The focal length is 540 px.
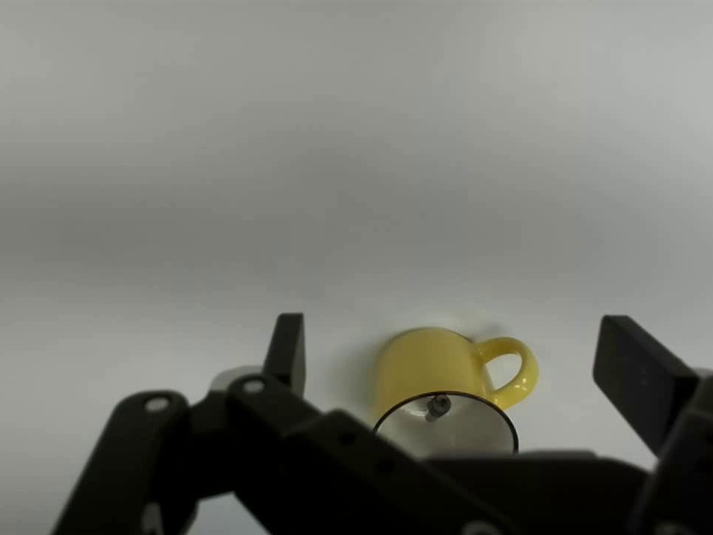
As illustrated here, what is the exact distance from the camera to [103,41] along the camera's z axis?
32.8 cm

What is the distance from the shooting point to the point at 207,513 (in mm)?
499

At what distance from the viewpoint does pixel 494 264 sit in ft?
1.274

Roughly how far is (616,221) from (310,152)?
212mm

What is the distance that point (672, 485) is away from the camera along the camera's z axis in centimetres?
7.9

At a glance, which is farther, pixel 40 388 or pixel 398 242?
pixel 40 388

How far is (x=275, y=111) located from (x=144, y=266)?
15.0 centimetres

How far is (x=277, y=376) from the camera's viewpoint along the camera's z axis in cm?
12.4

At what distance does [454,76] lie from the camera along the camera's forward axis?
33.3 centimetres

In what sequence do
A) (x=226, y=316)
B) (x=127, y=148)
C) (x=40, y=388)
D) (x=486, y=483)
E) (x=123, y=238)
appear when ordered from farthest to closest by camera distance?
(x=40, y=388), (x=226, y=316), (x=123, y=238), (x=127, y=148), (x=486, y=483)

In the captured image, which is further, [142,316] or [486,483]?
[142,316]

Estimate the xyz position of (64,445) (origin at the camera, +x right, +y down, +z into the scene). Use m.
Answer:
(-0.252, 0.154, 0.468)

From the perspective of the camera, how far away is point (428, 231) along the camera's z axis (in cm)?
37.8

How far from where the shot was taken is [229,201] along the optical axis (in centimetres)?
37.1

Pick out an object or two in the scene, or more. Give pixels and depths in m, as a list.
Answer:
- cup (427, 364): 0.363 m

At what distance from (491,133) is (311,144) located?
0.115 meters

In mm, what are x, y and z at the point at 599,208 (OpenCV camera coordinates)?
(163, -40, 368)
